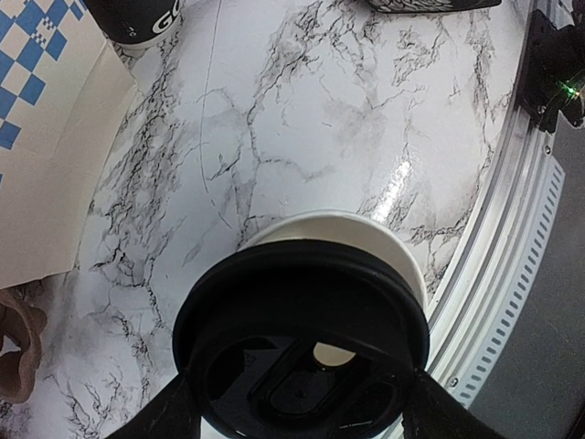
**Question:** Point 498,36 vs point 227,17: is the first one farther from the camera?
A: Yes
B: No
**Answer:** A

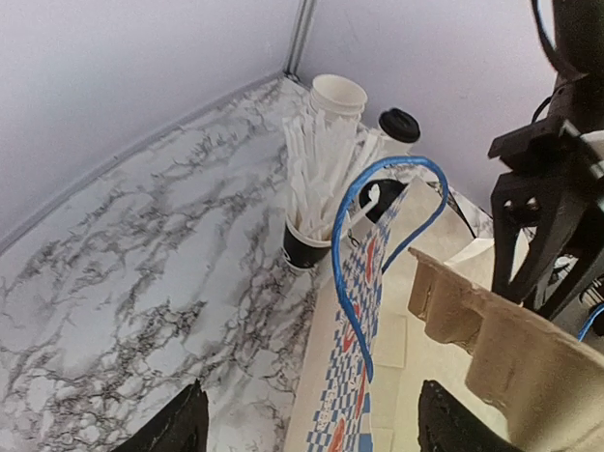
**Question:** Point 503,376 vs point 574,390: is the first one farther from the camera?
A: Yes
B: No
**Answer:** A

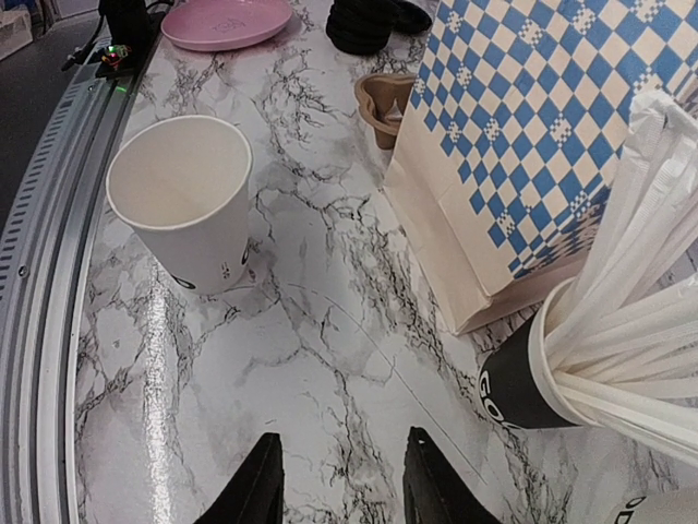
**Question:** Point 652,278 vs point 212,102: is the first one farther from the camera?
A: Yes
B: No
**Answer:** B

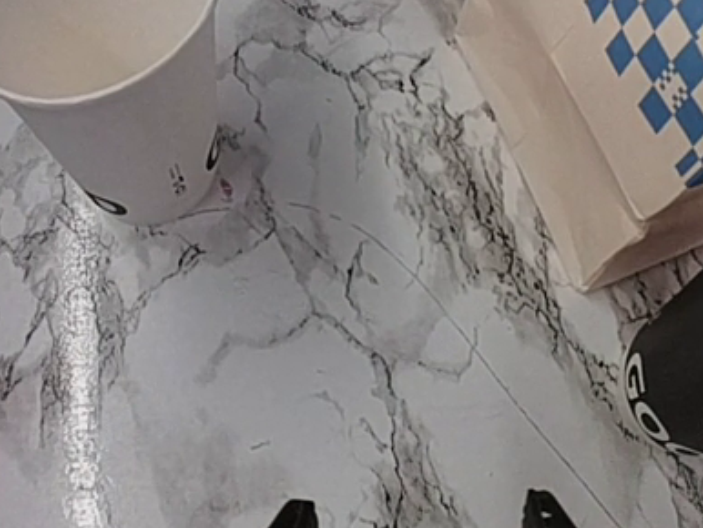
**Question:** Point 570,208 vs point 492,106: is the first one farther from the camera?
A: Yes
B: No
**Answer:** B

